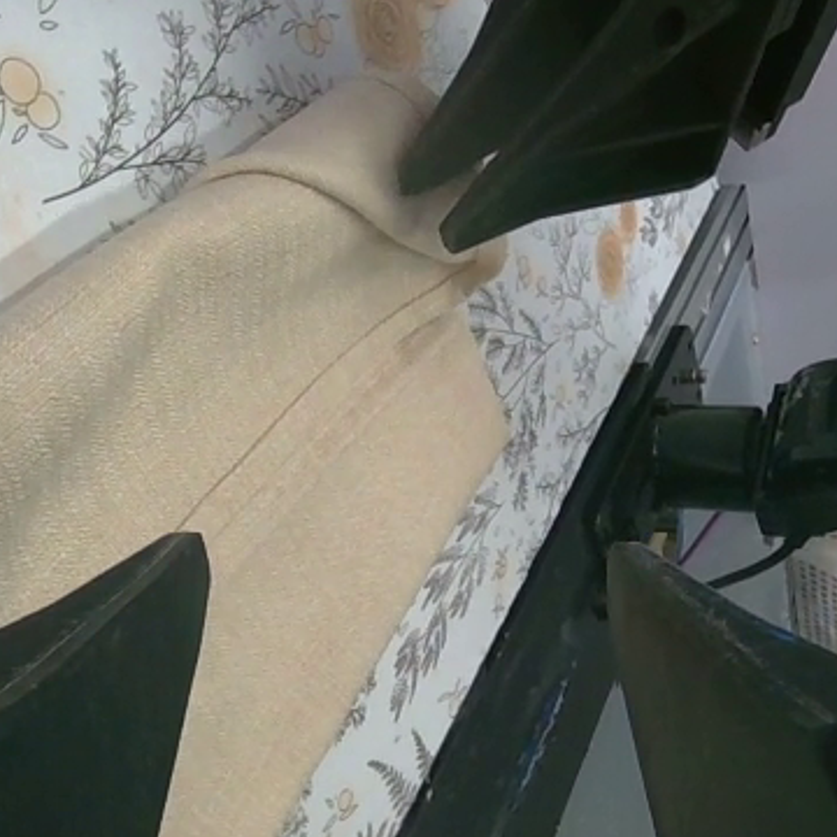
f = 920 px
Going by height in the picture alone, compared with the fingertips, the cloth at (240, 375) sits higher.
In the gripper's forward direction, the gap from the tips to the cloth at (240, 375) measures 85 mm.
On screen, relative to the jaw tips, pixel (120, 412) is higher.
